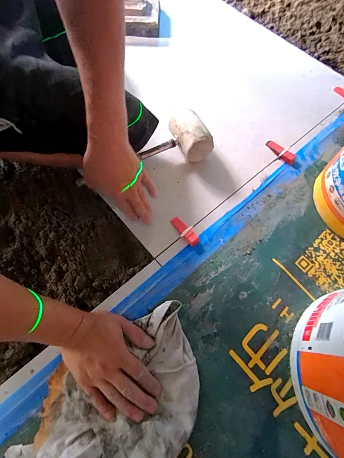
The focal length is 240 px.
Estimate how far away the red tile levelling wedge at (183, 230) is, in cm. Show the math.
Edges: (173, 218), (198, 244)
Physical span ~ 7.0 cm
Span in the image = sqrt((198 - 173)**2 + (244 - 218)**2) = 36 px
Distance = focal length * physical span / span in the image = 240 * 7.0 / 36 = 46.7 cm
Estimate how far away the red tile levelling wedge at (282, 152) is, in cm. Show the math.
Edges: (265, 143), (295, 161)
Physical span ~ 8.0 cm
Span in the image = sqrt((295 - 265)**2 + (161 - 143)**2) = 35 px
Distance = focal length * physical span / span in the image = 240 * 8.0 / 35 = 54.9 cm
